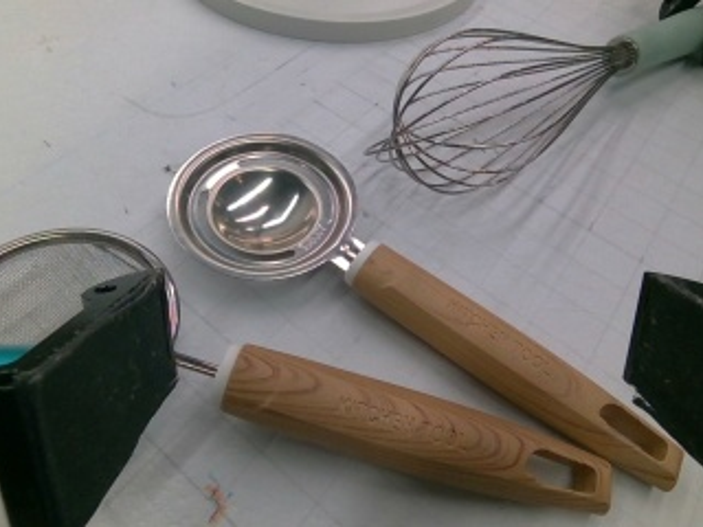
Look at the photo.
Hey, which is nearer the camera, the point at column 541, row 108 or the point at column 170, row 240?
the point at column 170, row 240

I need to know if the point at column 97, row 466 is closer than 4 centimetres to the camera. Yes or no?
no

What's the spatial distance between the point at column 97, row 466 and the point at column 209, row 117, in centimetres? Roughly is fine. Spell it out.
nineteen centimetres

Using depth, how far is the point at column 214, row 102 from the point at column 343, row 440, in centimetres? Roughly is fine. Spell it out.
eighteen centimetres

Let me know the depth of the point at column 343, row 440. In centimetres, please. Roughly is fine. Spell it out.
fourteen centimetres

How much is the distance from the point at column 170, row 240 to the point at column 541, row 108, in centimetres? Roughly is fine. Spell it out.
twenty centimetres

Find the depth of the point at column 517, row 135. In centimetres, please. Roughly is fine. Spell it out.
twenty-four centimetres

